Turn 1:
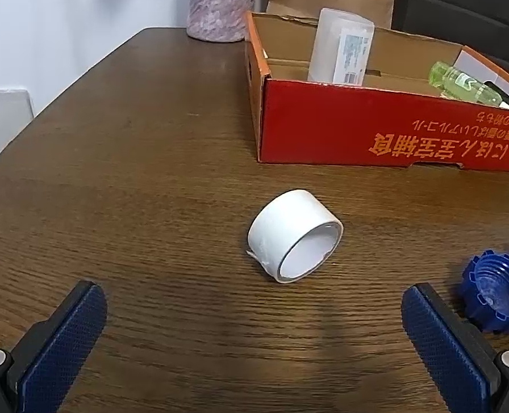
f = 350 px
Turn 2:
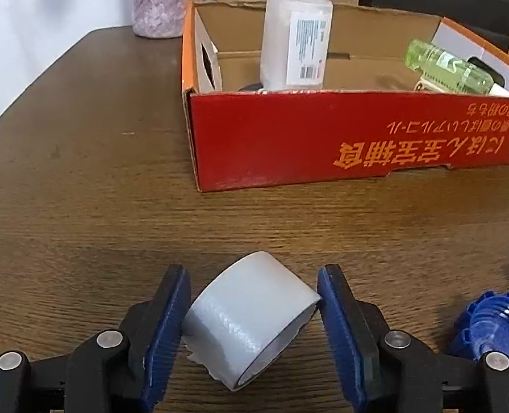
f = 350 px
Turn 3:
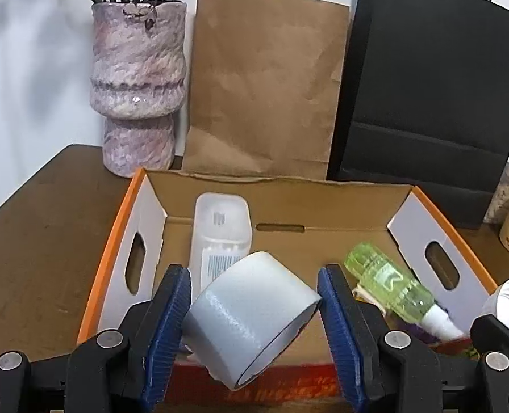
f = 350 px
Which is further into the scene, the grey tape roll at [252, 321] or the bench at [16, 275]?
The bench, I'd say.

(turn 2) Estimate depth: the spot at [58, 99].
About 12.0in.

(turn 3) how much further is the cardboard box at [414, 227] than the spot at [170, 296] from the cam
Depth difference is 11.3in.

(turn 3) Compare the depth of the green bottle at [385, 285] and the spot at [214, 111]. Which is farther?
My answer is the spot at [214, 111].

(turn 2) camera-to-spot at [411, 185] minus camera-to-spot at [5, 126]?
-1.7in.

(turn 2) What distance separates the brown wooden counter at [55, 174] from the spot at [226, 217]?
About 5.2in.

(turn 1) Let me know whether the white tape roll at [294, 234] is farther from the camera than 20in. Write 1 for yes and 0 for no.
0

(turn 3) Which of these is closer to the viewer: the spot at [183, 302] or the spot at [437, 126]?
Going with the spot at [183, 302].

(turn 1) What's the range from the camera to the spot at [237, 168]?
The depth is 10.1in.

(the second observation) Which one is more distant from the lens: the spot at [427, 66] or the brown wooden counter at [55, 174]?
The spot at [427, 66] is deeper.

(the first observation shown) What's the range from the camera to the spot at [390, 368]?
Somewhere near 5.9in.

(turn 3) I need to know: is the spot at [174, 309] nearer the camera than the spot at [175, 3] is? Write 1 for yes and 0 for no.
1

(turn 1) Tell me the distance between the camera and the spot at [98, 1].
21.1in from the camera.

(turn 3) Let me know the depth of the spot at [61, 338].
It's 9.5in away.

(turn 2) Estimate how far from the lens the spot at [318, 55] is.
Approximately 9.0in.

